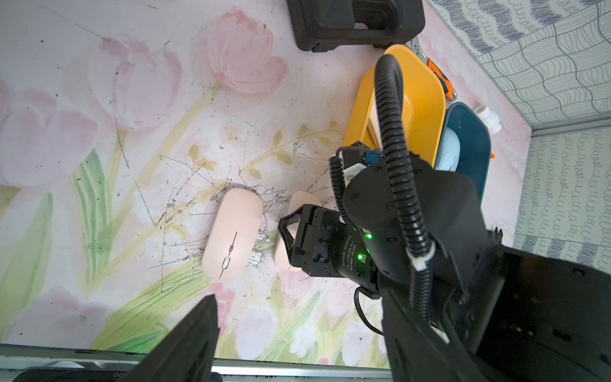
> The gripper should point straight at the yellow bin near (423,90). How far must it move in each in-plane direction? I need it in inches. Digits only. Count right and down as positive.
(8.9, -2.2)
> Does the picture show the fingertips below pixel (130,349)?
no
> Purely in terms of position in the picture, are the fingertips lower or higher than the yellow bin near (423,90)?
lower
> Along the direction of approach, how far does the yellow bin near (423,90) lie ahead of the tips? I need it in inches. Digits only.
14.4
